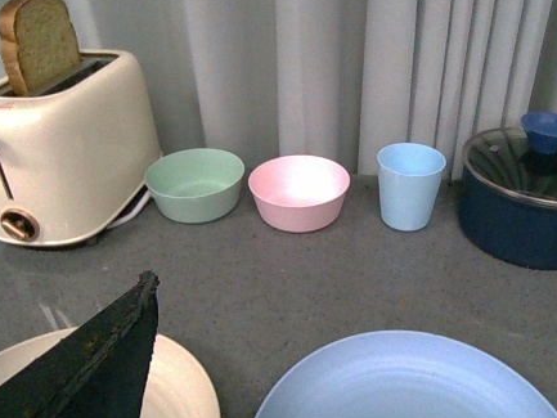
The light blue plate at (420, 414) or the point at (454, 133): which one is farther away from the camera? -> The point at (454, 133)
The dark blue lidded pot at (542, 207) or the cream plate at (188, 414): which one is farther away from the camera? -> The dark blue lidded pot
The point at (445, 243) or the point at (367, 326): which one is farther away from the camera? -> The point at (445, 243)
The point at (227, 174) or the point at (281, 355): which one is farther away from the camera? -> The point at (227, 174)
I'd like the distance from the camera to the point at (453, 342). Answer in m. -> 0.408 m
Depth estimate for the point at (476, 351), please. Answer in m. -> 0.399 m
How far is it from the cream plate at (188, 414) over to the dark blue lidded pot at (542, 207) (m)? -> 0.362 m
Quick check: how far is the light blue plate at (420, 414) from the point at (453, 342) (m)? -> 0.063 m
